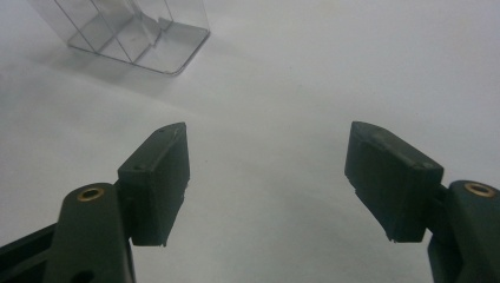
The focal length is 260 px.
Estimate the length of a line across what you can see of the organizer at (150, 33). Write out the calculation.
Real size ≈ 12.8 cm
Opposite edges: (60, 37), (206, 37)
Apparent size = 206 − 60 = 146 px
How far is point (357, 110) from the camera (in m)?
0.164
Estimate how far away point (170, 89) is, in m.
0.191
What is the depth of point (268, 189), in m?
0.143
